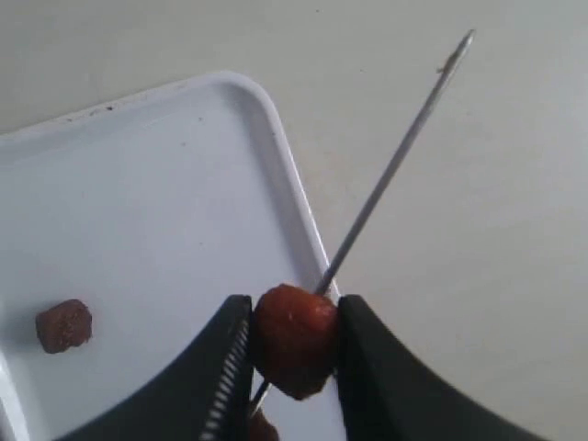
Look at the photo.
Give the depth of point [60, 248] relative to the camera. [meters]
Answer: 0.247m.
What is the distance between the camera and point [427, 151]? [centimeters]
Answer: 26.5cm.
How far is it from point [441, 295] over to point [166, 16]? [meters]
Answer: 0.222m.
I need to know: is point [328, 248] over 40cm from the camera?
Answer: Nope.
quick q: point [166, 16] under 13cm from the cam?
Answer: Nope.
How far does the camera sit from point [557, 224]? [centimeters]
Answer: 27.0cm.
